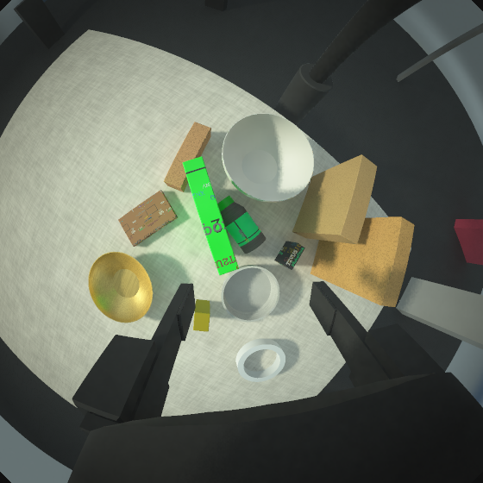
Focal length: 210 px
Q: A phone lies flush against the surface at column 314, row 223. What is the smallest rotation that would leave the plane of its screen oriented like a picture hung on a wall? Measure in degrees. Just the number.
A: 0
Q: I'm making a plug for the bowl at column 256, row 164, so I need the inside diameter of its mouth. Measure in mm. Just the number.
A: 144
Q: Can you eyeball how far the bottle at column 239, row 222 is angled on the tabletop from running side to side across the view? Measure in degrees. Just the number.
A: 53
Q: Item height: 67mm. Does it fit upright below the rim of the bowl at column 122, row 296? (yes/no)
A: No
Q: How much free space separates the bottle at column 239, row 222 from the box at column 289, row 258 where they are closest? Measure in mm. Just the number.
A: 43
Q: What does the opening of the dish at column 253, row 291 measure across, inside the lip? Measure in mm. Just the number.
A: 93
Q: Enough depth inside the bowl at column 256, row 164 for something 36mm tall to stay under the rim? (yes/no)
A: Yes
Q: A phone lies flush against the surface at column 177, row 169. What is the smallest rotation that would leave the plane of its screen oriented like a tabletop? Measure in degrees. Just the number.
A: 0
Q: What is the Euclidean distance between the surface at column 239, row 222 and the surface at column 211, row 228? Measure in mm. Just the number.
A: 130
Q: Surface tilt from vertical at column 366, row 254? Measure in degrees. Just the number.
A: 0
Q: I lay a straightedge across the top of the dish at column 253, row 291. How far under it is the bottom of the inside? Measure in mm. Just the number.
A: 29
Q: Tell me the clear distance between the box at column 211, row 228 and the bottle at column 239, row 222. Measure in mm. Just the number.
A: 6
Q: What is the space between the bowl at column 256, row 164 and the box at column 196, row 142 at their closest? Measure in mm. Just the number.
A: 35
